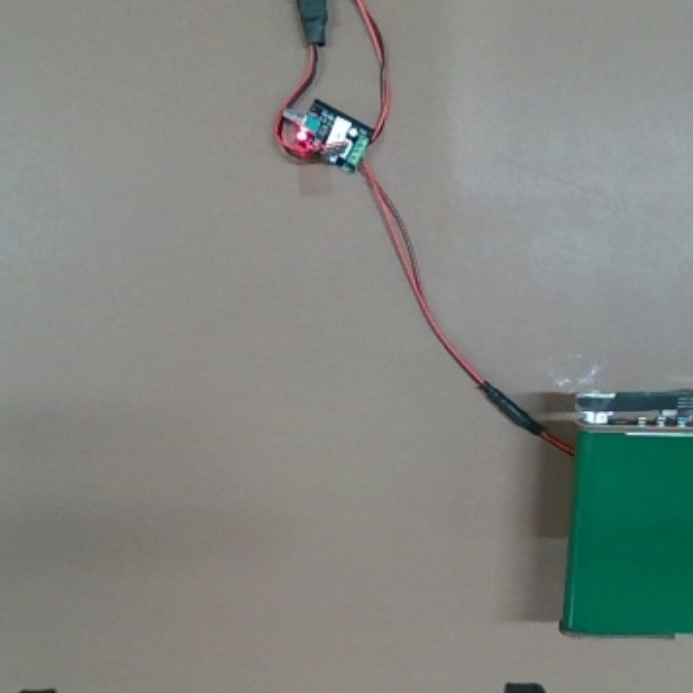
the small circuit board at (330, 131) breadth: 3.3 cm.
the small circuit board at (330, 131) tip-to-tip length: 5.0 cm.
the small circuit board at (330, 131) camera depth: 54.1 cm.
